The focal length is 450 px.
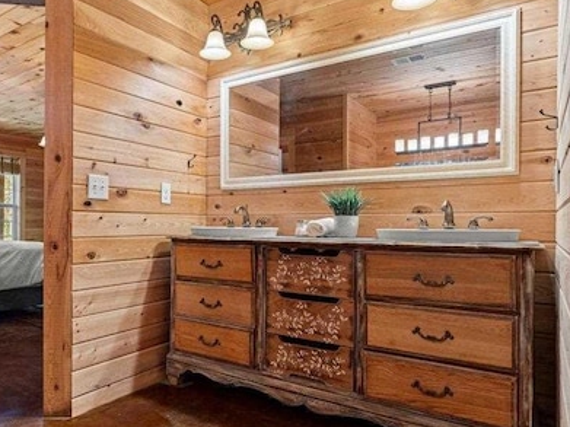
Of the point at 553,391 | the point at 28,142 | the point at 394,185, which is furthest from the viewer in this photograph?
the point at 28,142

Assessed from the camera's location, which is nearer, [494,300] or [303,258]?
[494,300]

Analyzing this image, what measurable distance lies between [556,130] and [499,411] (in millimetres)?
1088

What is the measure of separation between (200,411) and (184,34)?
7.04ft

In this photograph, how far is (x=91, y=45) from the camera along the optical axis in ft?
6.86

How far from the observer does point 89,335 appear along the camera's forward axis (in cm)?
207

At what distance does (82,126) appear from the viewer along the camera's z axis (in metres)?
2.04

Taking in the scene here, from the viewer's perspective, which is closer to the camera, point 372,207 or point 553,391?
point 553,391

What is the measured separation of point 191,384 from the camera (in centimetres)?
246

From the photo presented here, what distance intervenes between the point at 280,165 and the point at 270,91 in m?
0.46

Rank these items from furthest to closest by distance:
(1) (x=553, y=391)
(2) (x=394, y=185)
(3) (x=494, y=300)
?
(2) (x=394, y=185), (1) (x=553, y=391), (3) (x=494, y=300)

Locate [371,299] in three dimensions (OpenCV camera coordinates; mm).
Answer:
(331, 342, 1828)

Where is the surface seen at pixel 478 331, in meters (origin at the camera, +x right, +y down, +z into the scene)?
(0.66, 0.41, 1.64)

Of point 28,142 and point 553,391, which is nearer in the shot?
point 553,391

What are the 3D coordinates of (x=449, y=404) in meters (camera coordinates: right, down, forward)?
(0.58, 0.68, 1.68)

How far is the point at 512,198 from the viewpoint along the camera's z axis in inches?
79.9

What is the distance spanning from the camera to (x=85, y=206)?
2045mm

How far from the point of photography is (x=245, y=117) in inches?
109

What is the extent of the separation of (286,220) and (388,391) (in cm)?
110

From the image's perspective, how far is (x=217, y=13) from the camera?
2865 millimetres

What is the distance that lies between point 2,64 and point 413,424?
162 inches

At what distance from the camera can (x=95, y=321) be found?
2102mm

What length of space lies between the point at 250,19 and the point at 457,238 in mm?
1646
